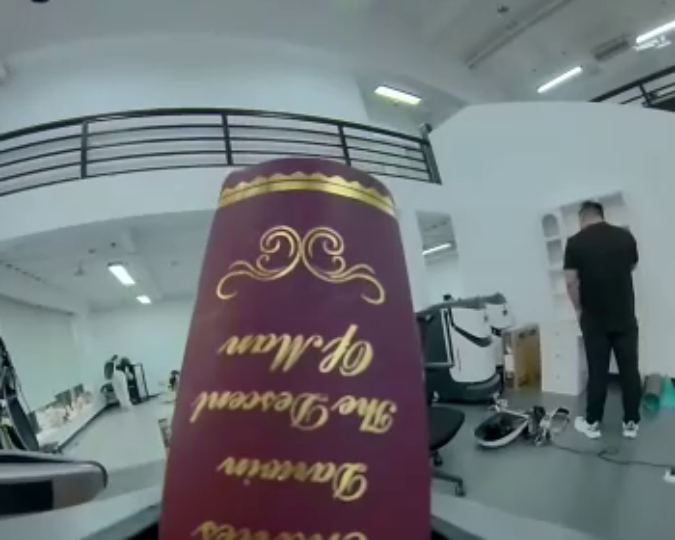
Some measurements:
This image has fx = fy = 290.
From this vantage point, how far off is point column 83, row 326? No need to be exact.
18 feet
From this vantage point, how far off is point column 529, row 301? No need to be exact.
10 feet
From this vantage point, how far off is point column 161, row 161? No need to be exact.
9 feet
